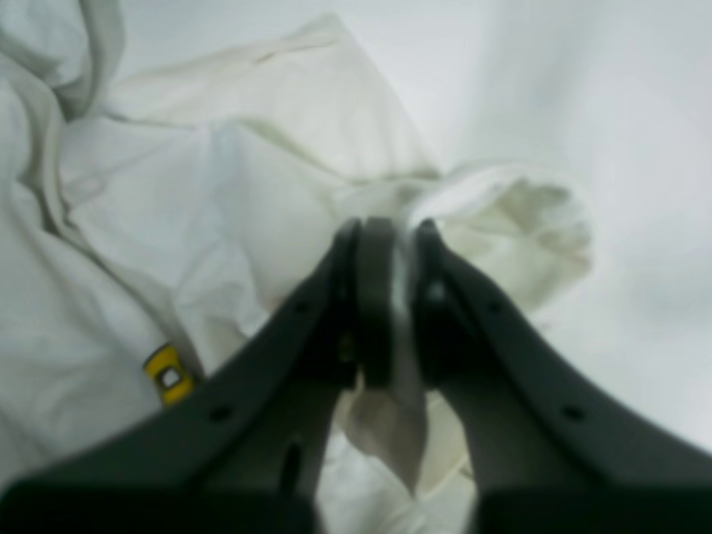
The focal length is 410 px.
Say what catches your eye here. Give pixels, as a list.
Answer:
- T-shirt (235, 193)
- yellow graphic (167, 374)

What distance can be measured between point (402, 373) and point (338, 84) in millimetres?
143

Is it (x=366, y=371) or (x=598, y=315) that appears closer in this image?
(x=366, y=371)

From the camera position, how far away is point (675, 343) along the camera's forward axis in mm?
159

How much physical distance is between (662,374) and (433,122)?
0.155 m

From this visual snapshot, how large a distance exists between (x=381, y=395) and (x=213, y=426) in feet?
0.182

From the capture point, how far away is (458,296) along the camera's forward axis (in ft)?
0.287

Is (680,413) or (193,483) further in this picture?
(680,413)

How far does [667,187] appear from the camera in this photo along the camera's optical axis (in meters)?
0.164

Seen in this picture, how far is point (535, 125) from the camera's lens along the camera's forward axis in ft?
0.600

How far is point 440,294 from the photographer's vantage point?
91 mm

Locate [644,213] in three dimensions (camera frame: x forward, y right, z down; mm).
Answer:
(166, 127, -24)

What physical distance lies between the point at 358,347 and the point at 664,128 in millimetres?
173

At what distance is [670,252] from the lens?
0.531 ft

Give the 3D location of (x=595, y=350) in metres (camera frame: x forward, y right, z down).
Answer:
(0.169, 0.106, 0.037)

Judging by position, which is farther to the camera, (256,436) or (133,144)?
(133,144)

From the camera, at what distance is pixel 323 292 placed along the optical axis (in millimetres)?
89

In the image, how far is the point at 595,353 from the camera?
16.8 cm
